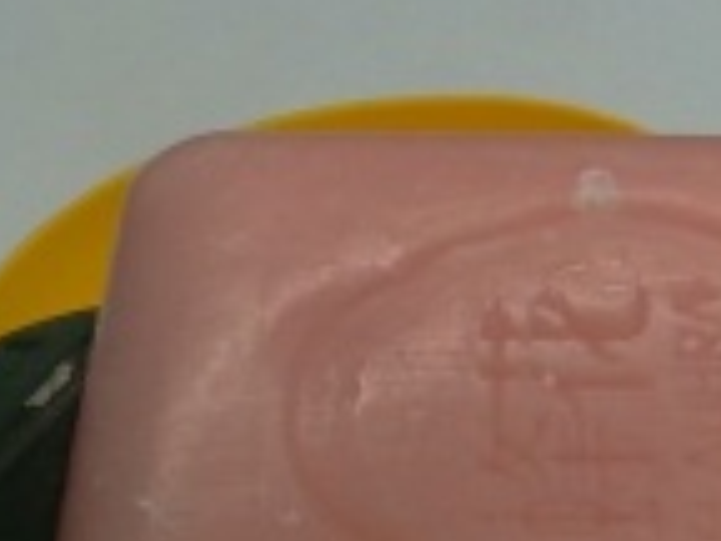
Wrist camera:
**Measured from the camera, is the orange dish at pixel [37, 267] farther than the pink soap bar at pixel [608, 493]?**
yes

